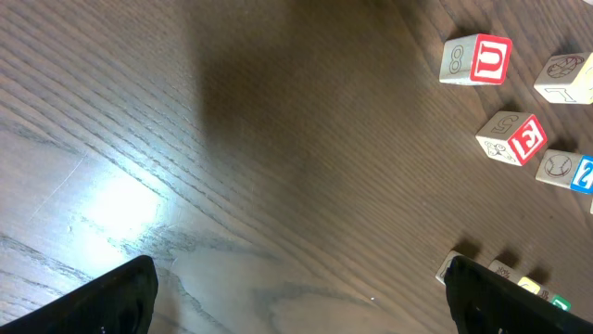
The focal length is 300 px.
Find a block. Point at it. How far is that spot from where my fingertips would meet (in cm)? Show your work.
Where the fingertips would meet: at (295, 274), depth ≈ 9.5 cm
Block: at (476, 54), depth ≈ 20.0 cm
Ahead = object depth - fingertip depth = 20.0 - 9.5 = 10.5 cm
Right of the fingertips ≈ 12.0 cm
Down from the fingertips ≈ -11.0 cm
Total distance = √(ahead² + right² + down²) = √(10.5² + 12.0² + (-11.0)²) = 19.4 cm
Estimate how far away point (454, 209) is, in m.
0.265
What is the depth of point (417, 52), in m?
0.221
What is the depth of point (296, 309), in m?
0.246
